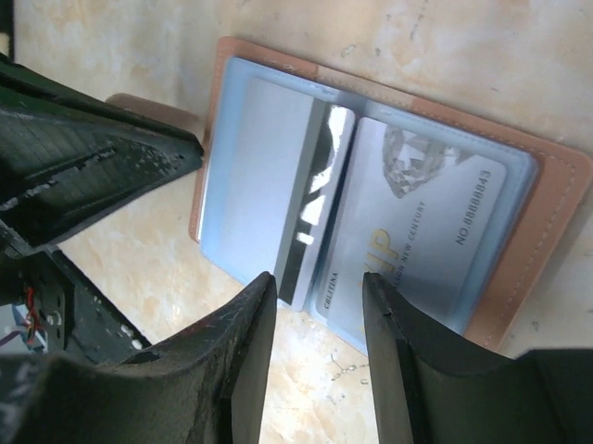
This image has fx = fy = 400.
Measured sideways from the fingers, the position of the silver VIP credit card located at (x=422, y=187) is 0.03 metres right.
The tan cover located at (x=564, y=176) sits 0.09 metres from the gripper's fingertips.
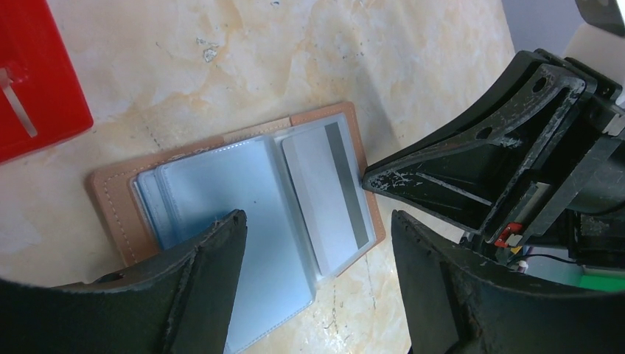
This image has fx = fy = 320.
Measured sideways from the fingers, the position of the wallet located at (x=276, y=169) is 0.02 metres left.
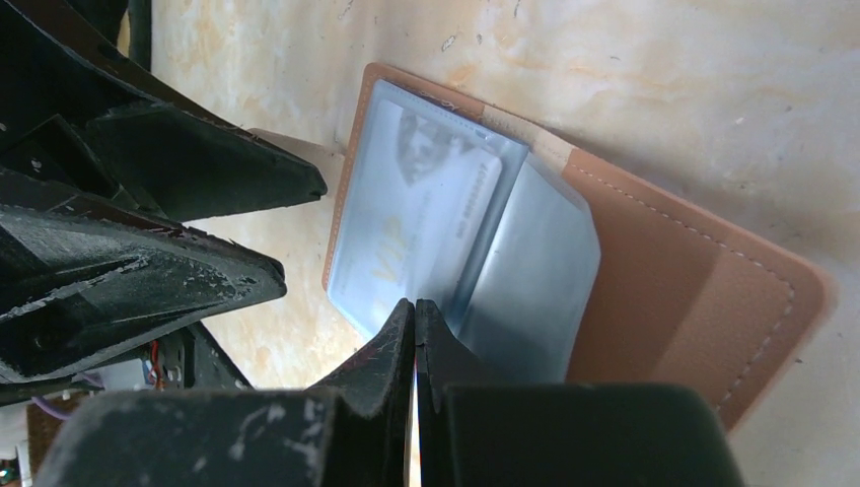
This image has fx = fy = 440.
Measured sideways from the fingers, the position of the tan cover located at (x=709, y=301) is 0.07 metres right.
